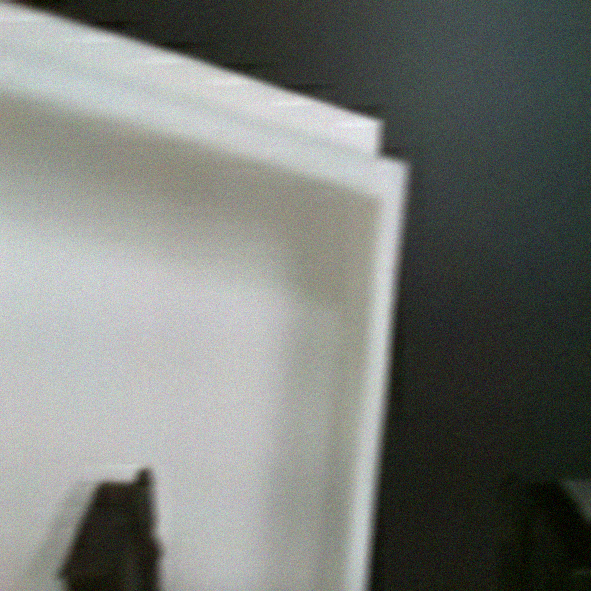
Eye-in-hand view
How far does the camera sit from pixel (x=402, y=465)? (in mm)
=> 206 millimetres
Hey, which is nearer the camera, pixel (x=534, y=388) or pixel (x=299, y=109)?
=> Pixel (x=299, y=109)
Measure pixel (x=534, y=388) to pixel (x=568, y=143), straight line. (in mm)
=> 71 millimetres
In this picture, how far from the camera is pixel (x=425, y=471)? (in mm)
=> 208 millimetres
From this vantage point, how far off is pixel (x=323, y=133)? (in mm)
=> 166 millimetres
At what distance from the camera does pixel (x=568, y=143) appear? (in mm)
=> 208 millimetres
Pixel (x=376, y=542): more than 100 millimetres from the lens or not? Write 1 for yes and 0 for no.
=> 1
